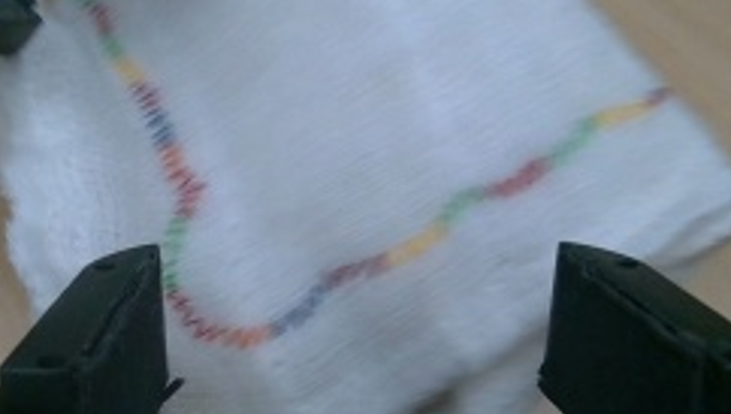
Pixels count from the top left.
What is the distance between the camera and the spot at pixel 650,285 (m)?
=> Roughly 0.086 m.
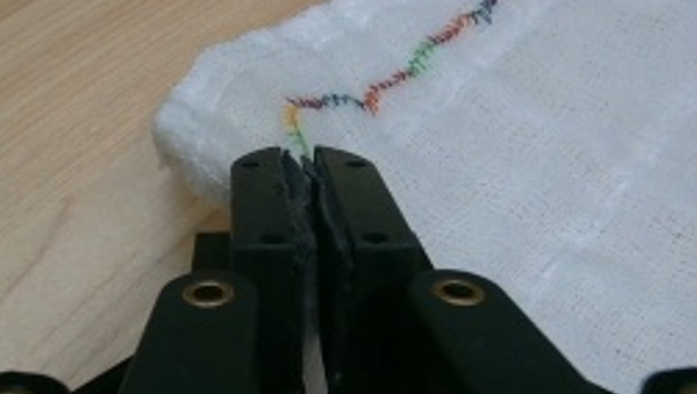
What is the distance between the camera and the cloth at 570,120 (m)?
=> Roughly 0.170 m.
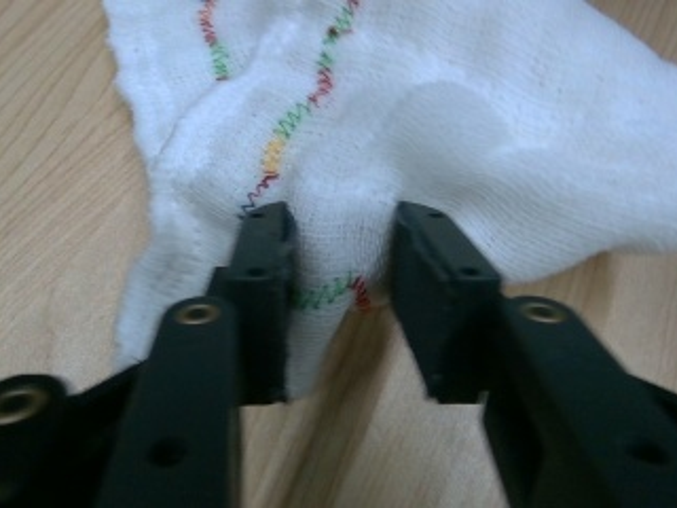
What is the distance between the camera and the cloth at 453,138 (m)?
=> Roughly 0.097 m.
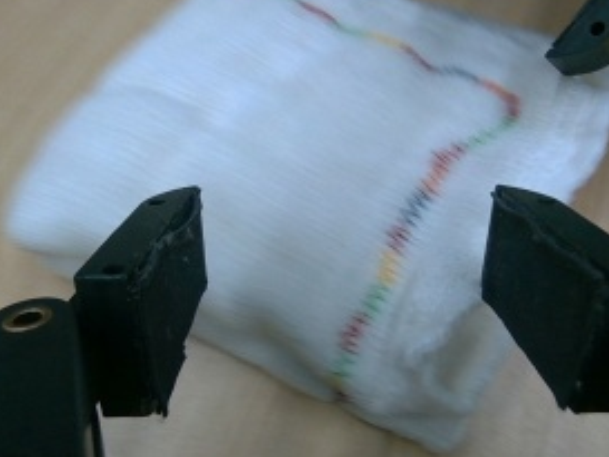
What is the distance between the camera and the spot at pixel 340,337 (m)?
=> Roughly 0.117 m.
